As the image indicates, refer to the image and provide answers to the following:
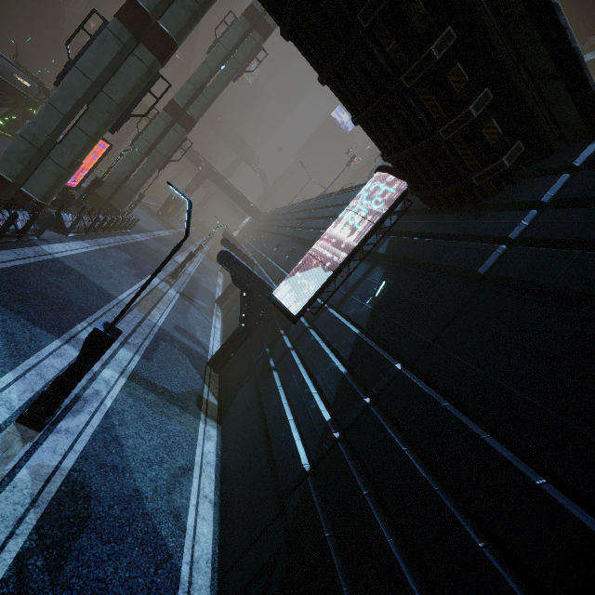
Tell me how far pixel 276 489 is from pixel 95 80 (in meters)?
16.5

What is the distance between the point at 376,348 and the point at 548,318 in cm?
316

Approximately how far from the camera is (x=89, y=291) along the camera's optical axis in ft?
40.1

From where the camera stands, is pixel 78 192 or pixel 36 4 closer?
pixel 78 192

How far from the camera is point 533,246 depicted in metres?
5.54

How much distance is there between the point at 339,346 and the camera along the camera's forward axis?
799 cm

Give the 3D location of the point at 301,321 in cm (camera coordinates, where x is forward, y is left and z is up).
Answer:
(1096, -15, -87)

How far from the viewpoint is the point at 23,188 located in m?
12.6

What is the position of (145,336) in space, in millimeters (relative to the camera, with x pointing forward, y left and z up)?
(12492, 6383, -1620)

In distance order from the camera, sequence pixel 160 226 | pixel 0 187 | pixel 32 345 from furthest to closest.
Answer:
pixel 160 226, pixel 0 187, pixel 32 345

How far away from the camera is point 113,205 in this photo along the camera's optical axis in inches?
896

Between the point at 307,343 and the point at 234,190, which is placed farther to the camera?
the point at 234,190

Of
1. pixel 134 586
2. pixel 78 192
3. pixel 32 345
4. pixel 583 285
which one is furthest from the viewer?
pixel 78 192

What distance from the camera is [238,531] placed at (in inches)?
263

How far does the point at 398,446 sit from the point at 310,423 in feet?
8.08

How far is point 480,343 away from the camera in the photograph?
515 cm

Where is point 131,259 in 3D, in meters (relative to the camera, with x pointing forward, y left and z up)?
(19.30, 10.76, 2.44)

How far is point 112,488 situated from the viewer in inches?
247

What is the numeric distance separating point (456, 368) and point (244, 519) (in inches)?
226

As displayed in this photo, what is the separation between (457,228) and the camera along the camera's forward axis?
739cm

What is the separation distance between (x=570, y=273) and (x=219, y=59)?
87.6 ft

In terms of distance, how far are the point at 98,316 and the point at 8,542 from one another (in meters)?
7.96
